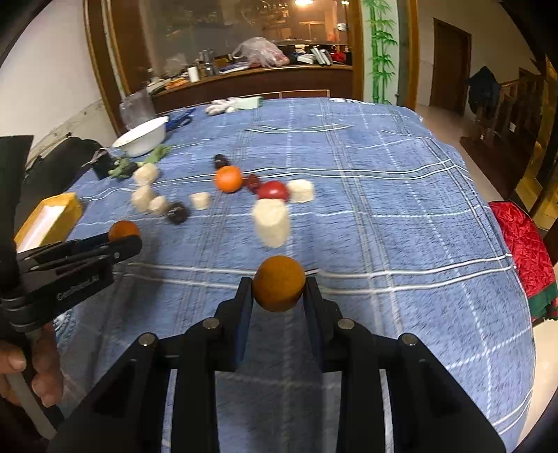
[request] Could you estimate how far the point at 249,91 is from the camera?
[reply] About 0.732 m from the camera.
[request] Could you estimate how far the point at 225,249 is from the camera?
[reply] About 0.189 m from the camera.
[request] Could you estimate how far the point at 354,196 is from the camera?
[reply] About 0.216 m from the camera.
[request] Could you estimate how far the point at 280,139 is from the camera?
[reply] About 0.329 m from the camera.
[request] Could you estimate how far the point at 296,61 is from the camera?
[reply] About 0.668 m from the camera.
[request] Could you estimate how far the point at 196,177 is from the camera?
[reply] About 0.279 m from the camera.
